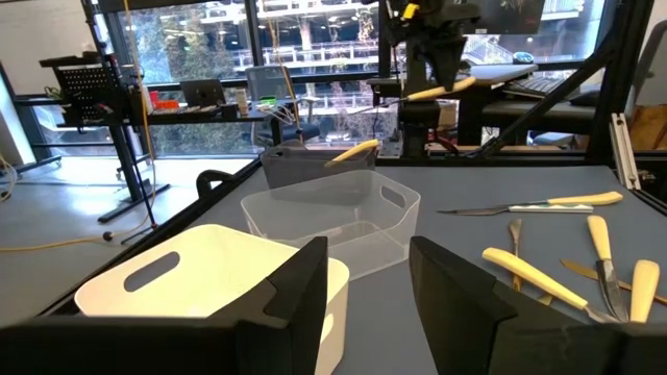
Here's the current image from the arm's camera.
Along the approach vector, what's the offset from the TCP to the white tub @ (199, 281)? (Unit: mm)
214 mm in the pointing direction.
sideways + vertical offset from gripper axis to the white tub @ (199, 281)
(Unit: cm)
To center the white tub @ (199, 281) on the tool axis, the gripper moves 16.0 cm to the left and 16.3 cm down.
